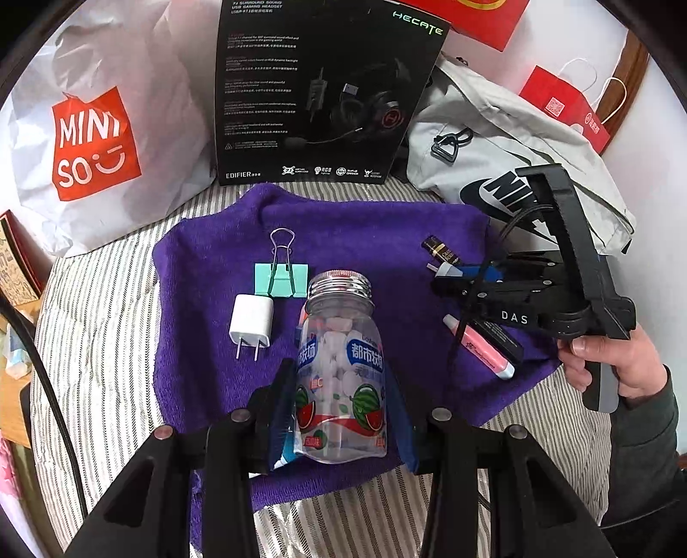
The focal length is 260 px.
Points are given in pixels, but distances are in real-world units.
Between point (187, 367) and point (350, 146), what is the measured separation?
0.269 metres

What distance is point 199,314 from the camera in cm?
17.7

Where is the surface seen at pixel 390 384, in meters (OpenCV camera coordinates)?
(0.020, 0.035, 0.100)

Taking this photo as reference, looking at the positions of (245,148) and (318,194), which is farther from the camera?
(318,194)

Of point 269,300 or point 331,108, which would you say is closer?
point 269,300

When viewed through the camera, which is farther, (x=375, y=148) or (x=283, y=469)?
(x=375, y=148)

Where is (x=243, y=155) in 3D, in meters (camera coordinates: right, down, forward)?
(-0.102, -0.152, 0.237)

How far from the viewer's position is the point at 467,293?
200 mm

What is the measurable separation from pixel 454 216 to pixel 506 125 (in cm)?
13.9

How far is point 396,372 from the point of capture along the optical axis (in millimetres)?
101

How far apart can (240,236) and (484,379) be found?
0.808 feet

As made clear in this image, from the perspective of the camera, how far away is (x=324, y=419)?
0.083m

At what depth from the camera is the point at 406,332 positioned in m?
0.214

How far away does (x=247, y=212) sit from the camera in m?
0.197

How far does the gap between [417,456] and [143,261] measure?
262mm

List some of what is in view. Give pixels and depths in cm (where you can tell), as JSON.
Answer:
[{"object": "clear candy bottle", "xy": [341, 370]}, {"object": "black headset box", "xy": [318, 89], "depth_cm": 19.1}, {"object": "green binder clip", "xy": [281, 274], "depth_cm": 19.8}, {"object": "white Miniso bag", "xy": [94, 141]}, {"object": "purple towel", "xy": [364, 232], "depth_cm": 25.2}, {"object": "grey Nike bag", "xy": [515, 141], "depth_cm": 23.2}]

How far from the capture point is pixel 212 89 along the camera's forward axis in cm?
16.4

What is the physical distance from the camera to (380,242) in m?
0.257
